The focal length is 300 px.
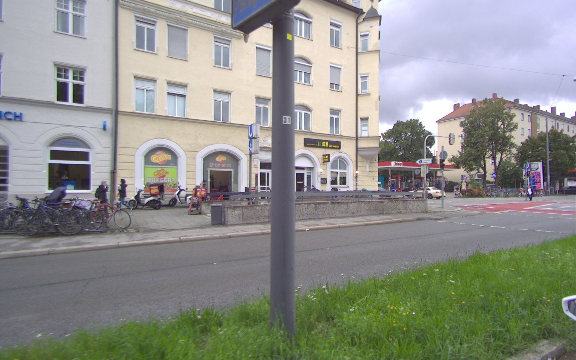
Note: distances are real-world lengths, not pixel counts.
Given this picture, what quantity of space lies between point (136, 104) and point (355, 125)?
16.5m

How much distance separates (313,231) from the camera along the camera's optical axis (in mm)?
9864

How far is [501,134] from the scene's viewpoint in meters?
47.6

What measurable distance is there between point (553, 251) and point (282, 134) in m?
4.72

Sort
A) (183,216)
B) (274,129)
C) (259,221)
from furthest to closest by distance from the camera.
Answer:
(183,216), (259,221), (274,129)

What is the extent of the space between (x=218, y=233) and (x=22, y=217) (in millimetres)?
5809

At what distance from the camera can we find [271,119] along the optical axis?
88.2 inches

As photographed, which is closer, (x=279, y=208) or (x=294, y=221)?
(x=279, y=208)

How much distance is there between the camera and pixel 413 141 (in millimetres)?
78974

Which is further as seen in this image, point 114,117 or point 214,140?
point 214,140

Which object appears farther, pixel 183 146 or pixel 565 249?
pixel 183 146

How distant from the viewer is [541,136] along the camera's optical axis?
48.8 meters

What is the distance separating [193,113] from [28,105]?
7893mm

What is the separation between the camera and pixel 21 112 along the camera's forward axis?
569 inches

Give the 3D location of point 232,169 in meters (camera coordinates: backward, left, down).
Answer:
(-20.20, 3.92, -0.80)

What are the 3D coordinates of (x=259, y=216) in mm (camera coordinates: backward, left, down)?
(-11707, 1201, 1289)

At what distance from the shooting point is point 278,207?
2.20 metres

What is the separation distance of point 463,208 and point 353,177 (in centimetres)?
895

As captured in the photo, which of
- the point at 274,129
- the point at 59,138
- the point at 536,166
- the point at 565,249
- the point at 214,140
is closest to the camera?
the point at 274,129

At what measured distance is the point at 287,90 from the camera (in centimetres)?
226

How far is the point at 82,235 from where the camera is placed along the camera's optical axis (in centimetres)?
853

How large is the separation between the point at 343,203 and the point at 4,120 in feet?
54.8

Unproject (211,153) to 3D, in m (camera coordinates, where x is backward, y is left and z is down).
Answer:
(-19.45, 5.15, -1.83)
